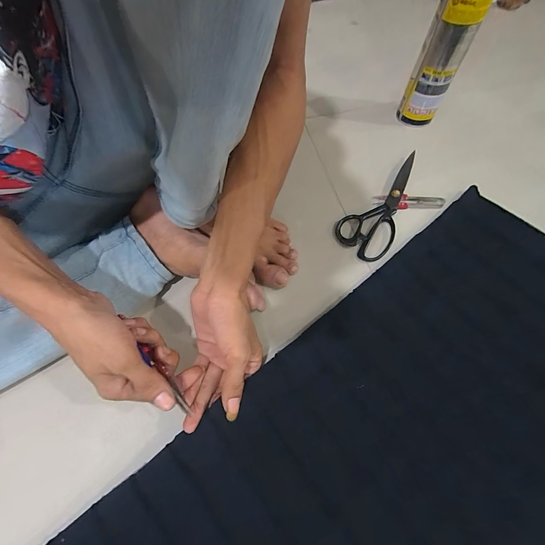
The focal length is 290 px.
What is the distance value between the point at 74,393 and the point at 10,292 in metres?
0.163

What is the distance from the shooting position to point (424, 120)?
534 millimetres

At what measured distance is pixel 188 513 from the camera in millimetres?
265

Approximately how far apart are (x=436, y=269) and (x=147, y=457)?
43.4 centimetres

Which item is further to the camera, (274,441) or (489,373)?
(489,373)

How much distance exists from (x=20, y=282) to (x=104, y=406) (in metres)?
0.175

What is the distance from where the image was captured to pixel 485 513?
11.20 inches

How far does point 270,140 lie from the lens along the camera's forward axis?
30.0 centimetres

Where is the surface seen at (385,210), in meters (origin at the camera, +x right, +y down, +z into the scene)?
(0.168, -0.092, 0.433)

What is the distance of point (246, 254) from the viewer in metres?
0.290

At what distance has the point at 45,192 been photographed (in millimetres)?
312

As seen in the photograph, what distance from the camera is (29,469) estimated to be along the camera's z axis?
0.966 feet

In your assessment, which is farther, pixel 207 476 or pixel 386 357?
pixel 386 357

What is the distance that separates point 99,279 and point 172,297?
8.9cm

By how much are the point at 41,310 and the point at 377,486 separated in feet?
1.171

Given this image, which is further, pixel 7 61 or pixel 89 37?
pixel 89 37

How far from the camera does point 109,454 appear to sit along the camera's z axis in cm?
30.4

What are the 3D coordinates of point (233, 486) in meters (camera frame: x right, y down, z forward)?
(-0.037, 0.208, 0.273)

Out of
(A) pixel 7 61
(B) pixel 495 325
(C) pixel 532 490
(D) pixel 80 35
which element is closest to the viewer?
(A) pixel 7 61

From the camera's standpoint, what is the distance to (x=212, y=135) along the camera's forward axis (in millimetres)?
225

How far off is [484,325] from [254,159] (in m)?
0.354

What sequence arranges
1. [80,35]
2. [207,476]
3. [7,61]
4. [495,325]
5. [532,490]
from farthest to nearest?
[495,325]
[532,490]
[207,476]
[80,35]
[7,61]

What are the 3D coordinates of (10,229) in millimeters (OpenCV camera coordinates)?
(-238, -39, 258)
